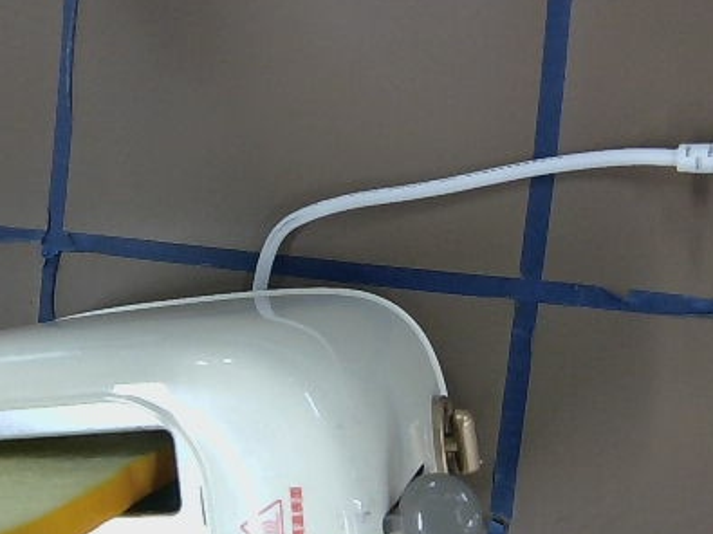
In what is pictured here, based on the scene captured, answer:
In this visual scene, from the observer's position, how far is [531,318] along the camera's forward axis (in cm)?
37.8

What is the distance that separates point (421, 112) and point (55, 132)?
0.192 metres

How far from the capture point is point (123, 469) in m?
0.256

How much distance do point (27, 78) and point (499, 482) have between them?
0.313 metres

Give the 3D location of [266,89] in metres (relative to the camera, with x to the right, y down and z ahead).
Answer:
(-0.044, -0.085, 0.405)

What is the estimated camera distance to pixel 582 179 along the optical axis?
37.2cm

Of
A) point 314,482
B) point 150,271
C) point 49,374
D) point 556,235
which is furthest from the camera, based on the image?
point 150,271

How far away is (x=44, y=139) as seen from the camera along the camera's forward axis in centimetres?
43.4

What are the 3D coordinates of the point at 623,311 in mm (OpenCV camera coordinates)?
(115, 19, 369)

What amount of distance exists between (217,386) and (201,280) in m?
0.181

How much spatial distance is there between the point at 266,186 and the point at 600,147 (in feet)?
0.502

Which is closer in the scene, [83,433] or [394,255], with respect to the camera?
[83,433]

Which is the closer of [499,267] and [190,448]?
[190,448]

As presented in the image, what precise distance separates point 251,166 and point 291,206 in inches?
1.11

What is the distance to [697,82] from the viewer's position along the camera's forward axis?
36.1 centimetres

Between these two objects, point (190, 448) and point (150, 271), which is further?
point (150, 271)

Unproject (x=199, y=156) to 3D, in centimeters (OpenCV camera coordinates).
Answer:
(-7.8, -5.5, 41.4)

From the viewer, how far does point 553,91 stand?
0.374 metres

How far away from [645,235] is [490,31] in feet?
0.367

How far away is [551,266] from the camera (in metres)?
0.376

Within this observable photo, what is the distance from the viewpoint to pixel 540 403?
378 mm

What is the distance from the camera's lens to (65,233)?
432mm

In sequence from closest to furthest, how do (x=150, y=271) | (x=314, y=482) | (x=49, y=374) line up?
(x=314, y=482) → (x=49, y=374) → (x=150, y=271)
